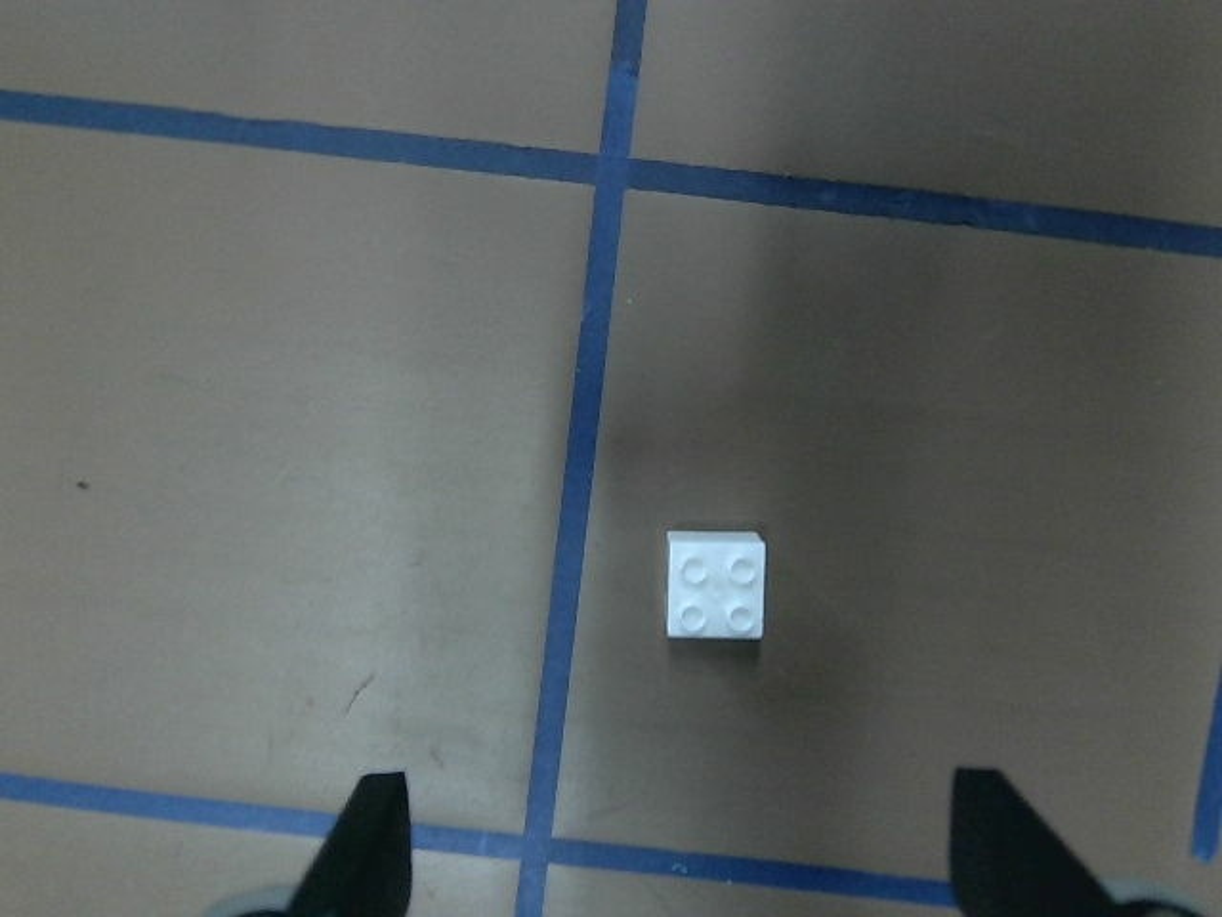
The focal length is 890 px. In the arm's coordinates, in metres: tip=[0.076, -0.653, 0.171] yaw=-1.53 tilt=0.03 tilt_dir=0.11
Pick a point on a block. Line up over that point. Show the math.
Block: at (715, 568)
Spot straight below the gripper: (655, 586)
Gap right in the picture ≈ 0.019 m
Gap up in the picture ≈ 0.009 m
Picture right, in the arm's axes = (cos(yaw), sin(yaw)) = (cos(-1.53), sin(-1.53)) = (0.041, -0.999)
Picture up, in the arm's axes = (-sin(yaw), cos(yaw)) = (0.999, 0.041)
Move = gap right × picture right + gap up × picture up = 0.019 × (0.041, -0.999) + 0.009 × (0.999, 0.041) = (0.010, -0.019) m
Goal = tip + move = (0.076, -0.653) + (0.010, -0.019) = (0.086, -0.672) m
Distance to move = √(0.010² + (-0.019)²) = 0.021 m
Lined up before moving (within 0.02 m)? 0.021 ≥ 0.02, so no
